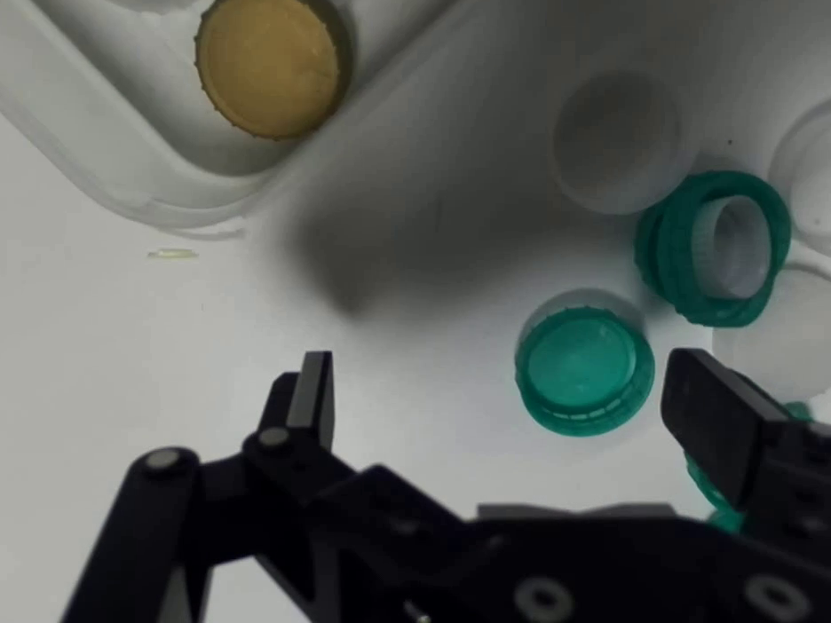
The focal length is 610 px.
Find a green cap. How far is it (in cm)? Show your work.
Position in the image: (586, 359)
Edges: (517, 372), (653, 372)
Span in pixels = 653 − 517 = 136 px
True span ≈ 4.2 cm
Distance = focal length × true span ÷ span in pixels = 610 × 4.2 ÷ 136 = 18.8 cm
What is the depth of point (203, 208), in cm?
17.7
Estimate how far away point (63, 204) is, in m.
0.180
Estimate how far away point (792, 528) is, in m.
0.085
